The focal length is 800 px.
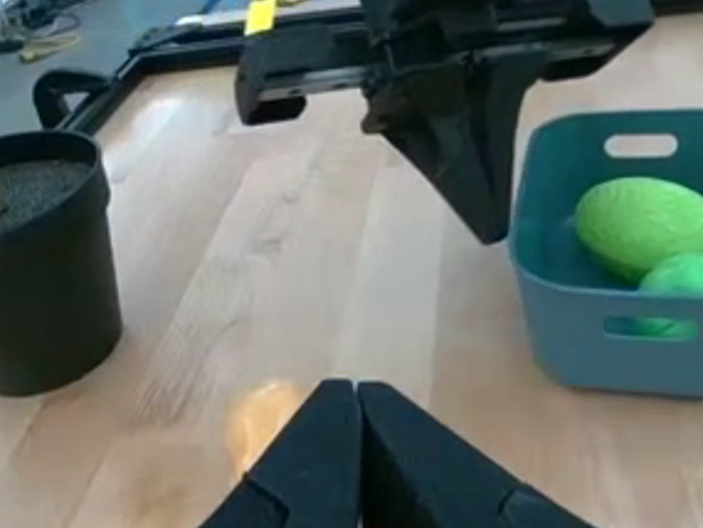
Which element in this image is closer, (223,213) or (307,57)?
(307,57)

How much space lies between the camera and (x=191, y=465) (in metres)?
0.334

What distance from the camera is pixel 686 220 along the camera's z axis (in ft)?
1.181

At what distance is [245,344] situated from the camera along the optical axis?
15.77 inches

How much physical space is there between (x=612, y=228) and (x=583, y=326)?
3.25 inches

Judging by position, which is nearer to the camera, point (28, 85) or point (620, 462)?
point (620, 462)

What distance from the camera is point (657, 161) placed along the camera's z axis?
40.8 centimetres

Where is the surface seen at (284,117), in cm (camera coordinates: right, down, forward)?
(-3.0, -6.5, 35.7)

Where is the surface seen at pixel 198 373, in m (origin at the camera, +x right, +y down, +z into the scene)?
(-0.075, 0.054, 0.385)

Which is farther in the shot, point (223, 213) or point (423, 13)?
point (223, 213)

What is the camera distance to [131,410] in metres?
0.368

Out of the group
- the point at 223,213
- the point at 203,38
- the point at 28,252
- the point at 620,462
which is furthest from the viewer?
the point at 203,38

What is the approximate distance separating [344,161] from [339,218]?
75 millimetres

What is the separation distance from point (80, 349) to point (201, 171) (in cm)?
22.0

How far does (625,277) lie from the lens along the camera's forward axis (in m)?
0.380

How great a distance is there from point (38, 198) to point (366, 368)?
18.0 cm

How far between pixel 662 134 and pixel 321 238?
0.623ft

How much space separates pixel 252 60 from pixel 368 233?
7.08 inches

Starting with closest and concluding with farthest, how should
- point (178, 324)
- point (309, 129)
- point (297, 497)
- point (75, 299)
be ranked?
point (297, 497) → point (75, 299) → point (178, 324) → point (309, 129)

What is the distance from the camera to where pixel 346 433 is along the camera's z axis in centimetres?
8.8

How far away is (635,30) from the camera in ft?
1.182

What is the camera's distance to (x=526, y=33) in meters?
0.349

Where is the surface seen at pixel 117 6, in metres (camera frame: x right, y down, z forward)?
(-1.240, -1.359, 4.150)
